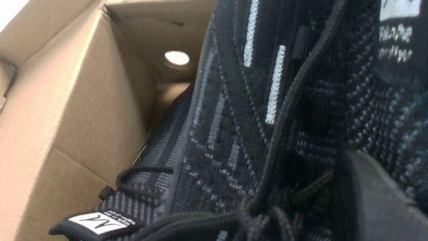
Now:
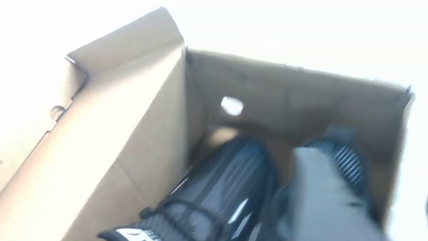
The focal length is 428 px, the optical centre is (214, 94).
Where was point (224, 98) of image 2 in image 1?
[167, 53]
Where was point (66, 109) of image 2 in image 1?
[1, 109]
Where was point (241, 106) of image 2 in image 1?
[187, 58]
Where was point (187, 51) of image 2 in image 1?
[107, 6]
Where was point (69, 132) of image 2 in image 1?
[6, 131]
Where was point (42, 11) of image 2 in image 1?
out of view
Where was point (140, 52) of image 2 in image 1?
[59, 23]
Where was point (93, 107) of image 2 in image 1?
[24, 98]
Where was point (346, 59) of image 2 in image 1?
out of view
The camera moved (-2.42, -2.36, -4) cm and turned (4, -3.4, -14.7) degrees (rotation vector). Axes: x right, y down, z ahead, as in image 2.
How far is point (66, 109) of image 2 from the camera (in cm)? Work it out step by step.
Same point in image 1: (1, 109)
Lens distortion: small
Corrected for the turn = (1, 109) rotated by (-4, 3.4, 14.7) degrees = (31, 88)
Parallax in x = 31 - 66 = -35 px
Pixels from centre = 31 - 214 = -183 px
Depth = (focal length * move right - pixels from centre * move ahead) / parallax = (428 * (-2.42) - (-183) * (-4)) / (-35) = (-1035.76 - 732) / (-35) = -1767.76 / (-35) = 50.5 cm
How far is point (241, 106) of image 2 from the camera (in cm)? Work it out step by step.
Same point in image 1: (187, 58)
Lens distortion: small
Corrected for the turn = (187, 58) rotated by (-4, 3.4, 14.7) degrees = (218, 85)
Parallax in x = 218 - 241 = -23 px
Pixels from centre = 218 - 214 = 4 px
Depth = (focal length * move right - pixels from centre * move ahead) / parallax = (428 * (-2.42) - 4 * (-4)) / (-23) = (-1035.76 - (-16)) / (-23) = -1019.76 / (-23) = 44.3 cm
